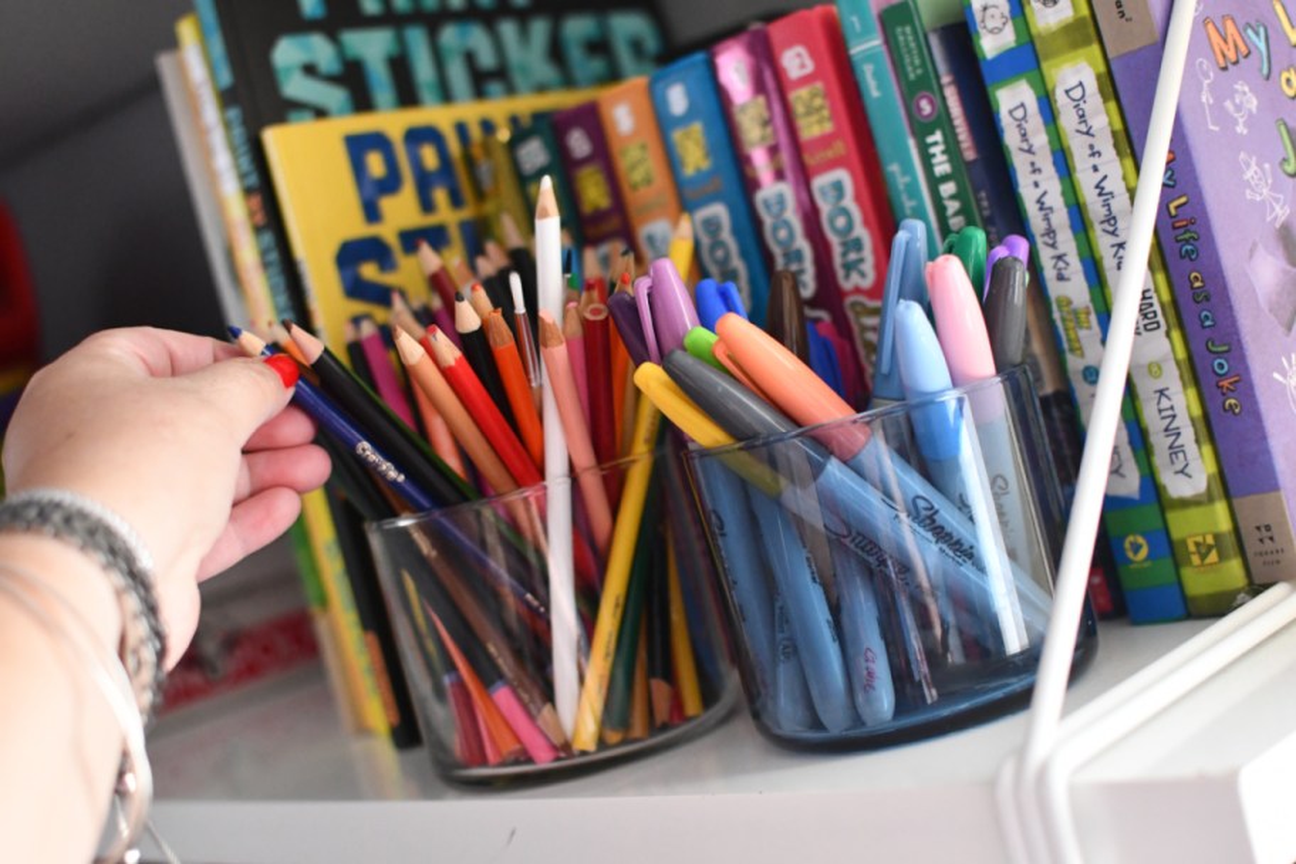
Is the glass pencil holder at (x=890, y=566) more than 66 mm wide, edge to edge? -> yes
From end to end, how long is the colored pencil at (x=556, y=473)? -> It's about 188 mm long.
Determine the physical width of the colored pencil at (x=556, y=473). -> My estimate is 6 mm.
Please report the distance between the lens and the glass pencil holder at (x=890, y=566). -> Approximately 640 mm.
